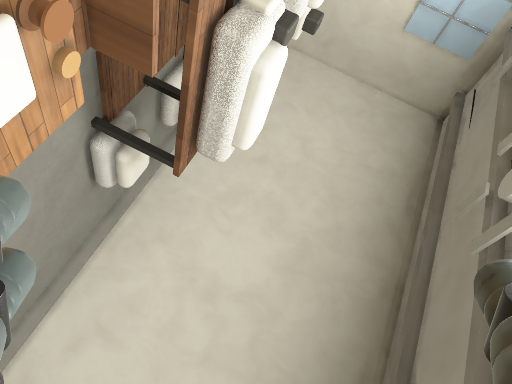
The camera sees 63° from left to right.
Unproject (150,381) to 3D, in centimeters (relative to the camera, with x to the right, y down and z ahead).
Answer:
(-85.4, 153.4, 340.7)

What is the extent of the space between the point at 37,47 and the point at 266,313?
132.59 inches

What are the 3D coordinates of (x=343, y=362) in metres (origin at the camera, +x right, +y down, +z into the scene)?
(0.797, 1.552, 3.831)

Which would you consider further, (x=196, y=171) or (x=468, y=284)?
(x=196, y=171)

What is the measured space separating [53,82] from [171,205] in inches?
130.03

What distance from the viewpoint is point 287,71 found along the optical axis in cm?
581.2

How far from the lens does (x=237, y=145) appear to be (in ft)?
8.769

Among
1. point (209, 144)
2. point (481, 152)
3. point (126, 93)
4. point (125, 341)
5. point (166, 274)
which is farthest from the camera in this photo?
point (481, 152)

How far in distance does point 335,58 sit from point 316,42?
35.0 centimetres

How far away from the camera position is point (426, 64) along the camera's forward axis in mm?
5463

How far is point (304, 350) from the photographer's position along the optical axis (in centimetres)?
381.2

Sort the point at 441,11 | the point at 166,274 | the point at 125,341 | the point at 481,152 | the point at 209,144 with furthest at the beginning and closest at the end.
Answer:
the point at 441,11
the point at 481,152
the point at 166,274
the point at 125,341
the point at 209,144

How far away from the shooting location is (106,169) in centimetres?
318.2

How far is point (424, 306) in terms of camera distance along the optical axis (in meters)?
3.740

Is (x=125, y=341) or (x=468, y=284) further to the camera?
(x=125, y=341)

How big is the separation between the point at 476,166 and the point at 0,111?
13.888 ft

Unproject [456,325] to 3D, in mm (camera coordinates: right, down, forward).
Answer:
(1479, 985, 3103)

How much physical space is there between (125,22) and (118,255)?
2.784m

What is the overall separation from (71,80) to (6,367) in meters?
3.049

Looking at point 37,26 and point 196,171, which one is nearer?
point 37,26

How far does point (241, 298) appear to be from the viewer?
394.2 centimetres

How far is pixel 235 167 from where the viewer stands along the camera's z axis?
4.740 metres

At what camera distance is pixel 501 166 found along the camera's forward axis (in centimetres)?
344.8
